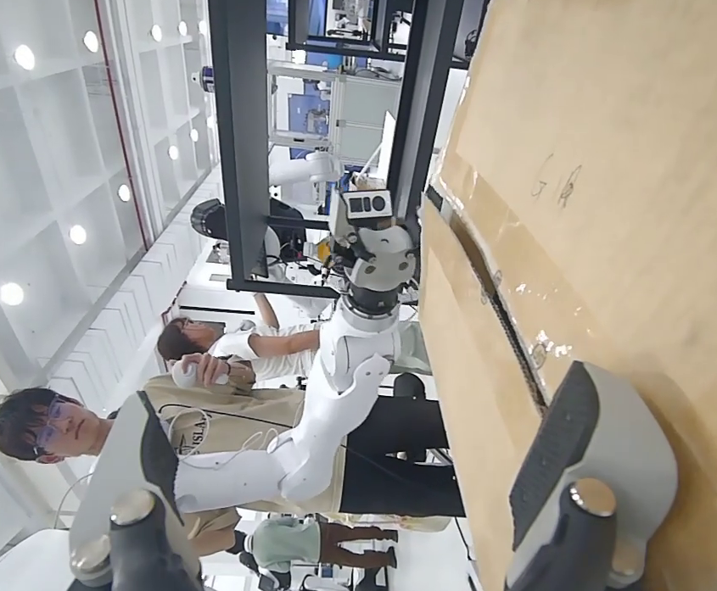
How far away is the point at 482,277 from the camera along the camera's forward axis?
0.664ft

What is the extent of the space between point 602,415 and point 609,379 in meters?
0.014

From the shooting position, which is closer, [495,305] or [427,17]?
[495,305]

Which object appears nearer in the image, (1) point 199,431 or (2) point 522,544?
(2) point 522,544

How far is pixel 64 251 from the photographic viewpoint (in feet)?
12.816

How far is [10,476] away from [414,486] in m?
3.174

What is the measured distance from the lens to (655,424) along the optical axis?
77mm

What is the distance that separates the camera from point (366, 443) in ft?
3.215

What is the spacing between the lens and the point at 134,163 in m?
4.805

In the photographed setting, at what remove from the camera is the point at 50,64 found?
375.1 cm

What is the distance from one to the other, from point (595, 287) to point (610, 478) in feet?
0.204

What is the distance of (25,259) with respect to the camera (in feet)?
11.296

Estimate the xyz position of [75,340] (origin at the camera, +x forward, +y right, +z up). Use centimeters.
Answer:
(380.0, -262.0, -43.2)

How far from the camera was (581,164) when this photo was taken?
13.5cm

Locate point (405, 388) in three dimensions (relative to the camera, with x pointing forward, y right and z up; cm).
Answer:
(145.7, 16.5, -35.1)

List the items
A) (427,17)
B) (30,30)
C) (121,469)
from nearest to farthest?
(121,469), (427,17), (30,30)

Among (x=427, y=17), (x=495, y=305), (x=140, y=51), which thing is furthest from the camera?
(x=140, y=51)

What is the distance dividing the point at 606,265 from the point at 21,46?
4.786 m

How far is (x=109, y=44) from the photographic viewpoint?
4.410 meters

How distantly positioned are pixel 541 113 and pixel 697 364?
126 millimetres

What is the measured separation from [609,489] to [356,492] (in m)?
0.944

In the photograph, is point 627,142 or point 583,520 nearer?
point 583,520

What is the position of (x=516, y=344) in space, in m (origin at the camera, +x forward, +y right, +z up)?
(0.159, 0.062, -0.021)
